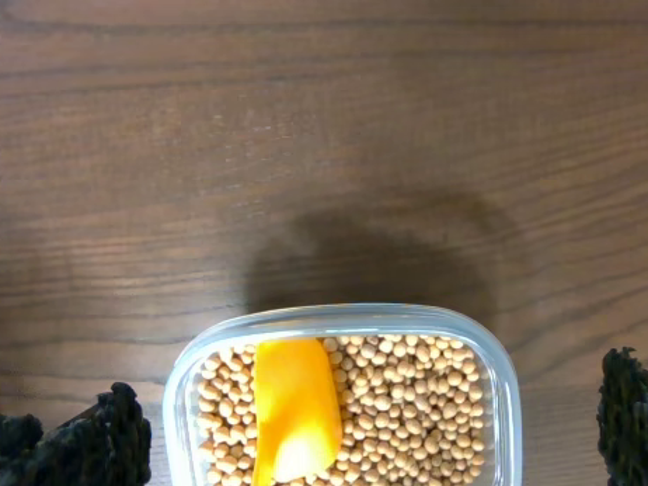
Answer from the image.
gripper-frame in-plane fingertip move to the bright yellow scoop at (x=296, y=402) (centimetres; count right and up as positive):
(-2.6, -6.9)
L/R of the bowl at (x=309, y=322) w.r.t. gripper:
left
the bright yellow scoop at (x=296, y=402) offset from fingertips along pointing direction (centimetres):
7.8
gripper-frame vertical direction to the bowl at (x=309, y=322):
down
